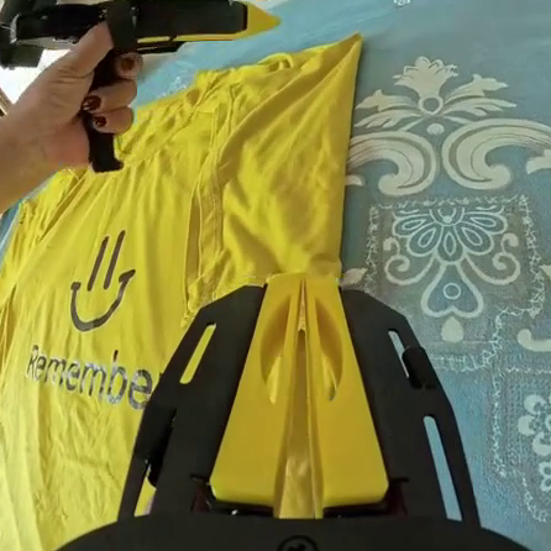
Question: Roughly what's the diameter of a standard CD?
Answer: About 12 cm

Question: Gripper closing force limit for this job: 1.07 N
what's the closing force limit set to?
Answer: 1.07 N

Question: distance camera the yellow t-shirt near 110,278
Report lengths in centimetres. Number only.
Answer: 38.0

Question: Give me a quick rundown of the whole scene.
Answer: A yellow t-shirt with a smiley face and dark lettering lies on a blue cloth with pale ornate patterns. A black and yellow gripper points at it from the bottom of the view. At the upper left, a hand with dark nail polish holds a similar black and yellow device.

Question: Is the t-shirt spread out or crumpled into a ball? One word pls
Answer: Spread

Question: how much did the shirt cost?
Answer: Can't tell from the photo.

